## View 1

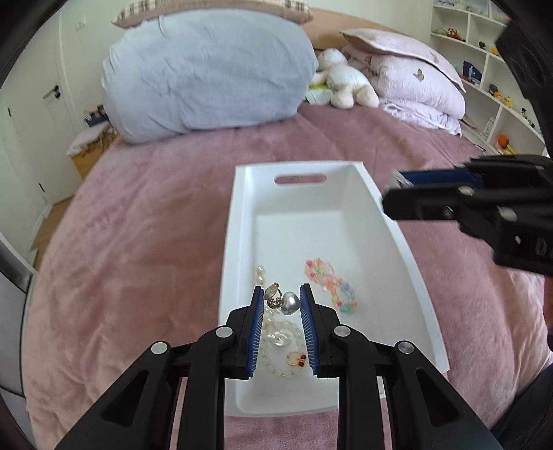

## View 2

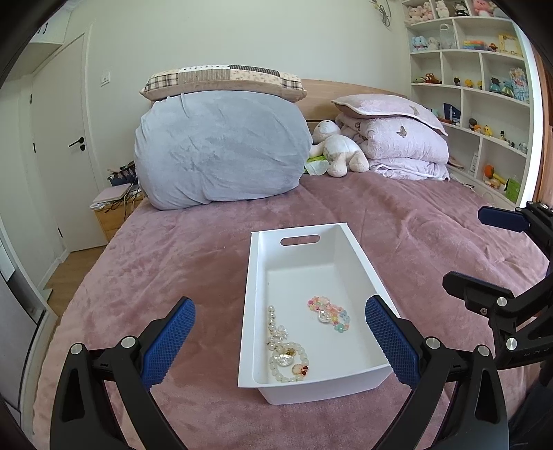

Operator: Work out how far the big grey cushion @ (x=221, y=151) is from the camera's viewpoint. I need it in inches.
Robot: 22.3
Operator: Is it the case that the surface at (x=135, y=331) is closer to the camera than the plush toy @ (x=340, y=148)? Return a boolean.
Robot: True
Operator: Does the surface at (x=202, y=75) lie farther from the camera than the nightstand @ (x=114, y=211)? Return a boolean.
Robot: False
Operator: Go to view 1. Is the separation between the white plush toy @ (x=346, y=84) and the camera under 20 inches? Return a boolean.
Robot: False
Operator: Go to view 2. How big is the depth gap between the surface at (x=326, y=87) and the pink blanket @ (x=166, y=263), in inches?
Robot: 27.0
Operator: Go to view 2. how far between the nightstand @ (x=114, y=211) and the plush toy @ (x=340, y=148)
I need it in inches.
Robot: 51.4
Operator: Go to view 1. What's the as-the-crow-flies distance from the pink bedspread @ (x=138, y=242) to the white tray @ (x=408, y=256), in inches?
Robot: 14.4
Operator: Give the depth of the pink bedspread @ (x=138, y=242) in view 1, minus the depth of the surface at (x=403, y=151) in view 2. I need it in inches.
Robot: -21.5
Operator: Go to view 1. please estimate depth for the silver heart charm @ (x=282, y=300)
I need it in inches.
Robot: 4.8
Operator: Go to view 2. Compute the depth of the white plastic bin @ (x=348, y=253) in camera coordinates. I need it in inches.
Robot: 13.9
